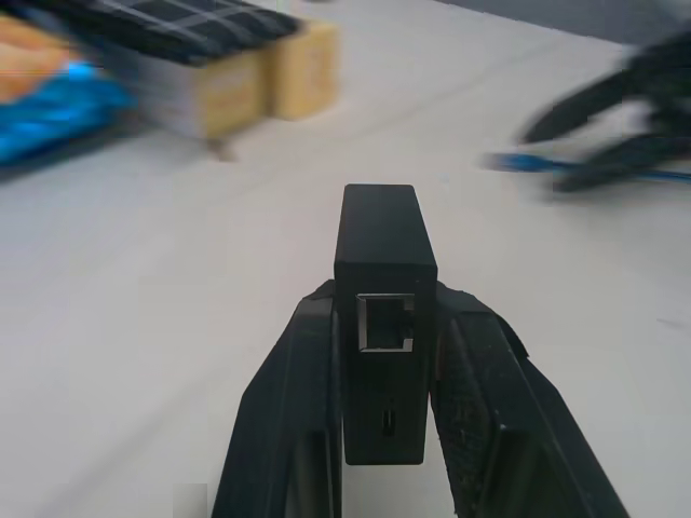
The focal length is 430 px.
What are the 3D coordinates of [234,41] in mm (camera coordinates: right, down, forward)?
(-66, -131, 252)

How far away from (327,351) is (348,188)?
5.4 cm

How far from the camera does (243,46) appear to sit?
25.5cm

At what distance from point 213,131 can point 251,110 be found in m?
0.036

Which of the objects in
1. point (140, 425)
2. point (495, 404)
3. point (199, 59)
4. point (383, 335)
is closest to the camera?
point (495, 404)

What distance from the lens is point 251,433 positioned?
0.060m

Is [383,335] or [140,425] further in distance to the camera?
[140,425]

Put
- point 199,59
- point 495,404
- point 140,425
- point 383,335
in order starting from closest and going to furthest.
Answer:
point 495,404 < point 383,335 < point 140,425 < point 199,59

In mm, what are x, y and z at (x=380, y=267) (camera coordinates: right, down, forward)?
(6, 1, 77)

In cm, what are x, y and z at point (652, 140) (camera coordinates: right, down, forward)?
(16.7, -6.5, 22.8)

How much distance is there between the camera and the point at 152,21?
0.234 meters

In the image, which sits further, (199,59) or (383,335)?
(199,59)

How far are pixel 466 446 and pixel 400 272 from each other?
3.1 cm

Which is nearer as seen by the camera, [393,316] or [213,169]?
[393,316]

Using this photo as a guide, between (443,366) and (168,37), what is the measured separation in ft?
0.778

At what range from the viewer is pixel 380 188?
0.111m

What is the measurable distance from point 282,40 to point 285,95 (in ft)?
0.126

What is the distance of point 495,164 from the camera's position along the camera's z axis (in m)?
0.296

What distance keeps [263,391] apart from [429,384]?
3.6cm

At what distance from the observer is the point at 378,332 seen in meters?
0.081

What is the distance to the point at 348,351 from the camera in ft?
0.268

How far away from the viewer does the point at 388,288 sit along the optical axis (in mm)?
78

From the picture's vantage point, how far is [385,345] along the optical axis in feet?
0.268
